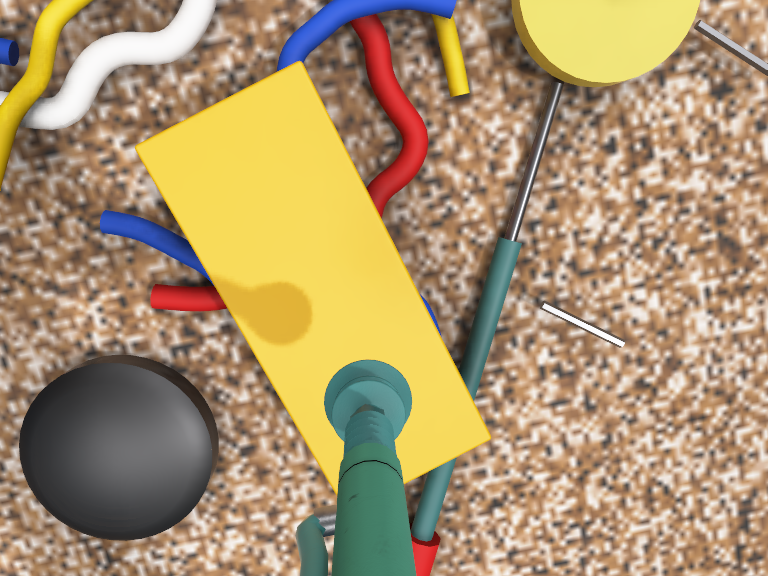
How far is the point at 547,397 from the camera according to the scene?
418 millimetres

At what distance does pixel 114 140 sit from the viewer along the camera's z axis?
1.239ft

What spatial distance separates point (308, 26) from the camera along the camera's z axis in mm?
342

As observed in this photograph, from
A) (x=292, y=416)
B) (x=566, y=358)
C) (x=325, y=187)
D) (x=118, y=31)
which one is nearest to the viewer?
(x=325, y=187)

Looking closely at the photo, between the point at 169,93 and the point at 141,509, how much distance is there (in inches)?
10.46

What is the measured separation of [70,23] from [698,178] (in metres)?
0.403

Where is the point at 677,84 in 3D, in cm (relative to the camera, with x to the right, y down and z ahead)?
(18.5, -12.8, 38.3)

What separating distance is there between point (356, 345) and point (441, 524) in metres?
0.190

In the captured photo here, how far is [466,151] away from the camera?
1.267ft

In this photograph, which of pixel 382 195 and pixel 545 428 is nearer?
pixel 382 195

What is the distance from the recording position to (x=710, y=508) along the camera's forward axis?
43.8cm

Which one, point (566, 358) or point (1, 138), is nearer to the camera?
point (1, 138)

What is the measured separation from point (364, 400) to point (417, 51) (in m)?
0.249

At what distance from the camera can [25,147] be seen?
37.7 centimetres

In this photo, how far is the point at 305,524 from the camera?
0.147 m

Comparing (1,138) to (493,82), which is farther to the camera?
(493,82)

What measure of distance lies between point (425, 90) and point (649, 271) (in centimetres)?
19.0

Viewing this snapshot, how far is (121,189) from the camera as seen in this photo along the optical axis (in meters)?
0.383

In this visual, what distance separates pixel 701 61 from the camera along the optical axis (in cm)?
38.1

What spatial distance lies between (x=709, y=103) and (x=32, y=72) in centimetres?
40.2

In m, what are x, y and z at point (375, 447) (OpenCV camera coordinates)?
(-0.002, 0.044, 0.169)

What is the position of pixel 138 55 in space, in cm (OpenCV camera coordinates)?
(-14.1, -13.4, 34.9)

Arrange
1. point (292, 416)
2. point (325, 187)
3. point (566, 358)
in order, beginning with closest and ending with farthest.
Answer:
point (325, 187) < point (292, 416) < point (566, 358)
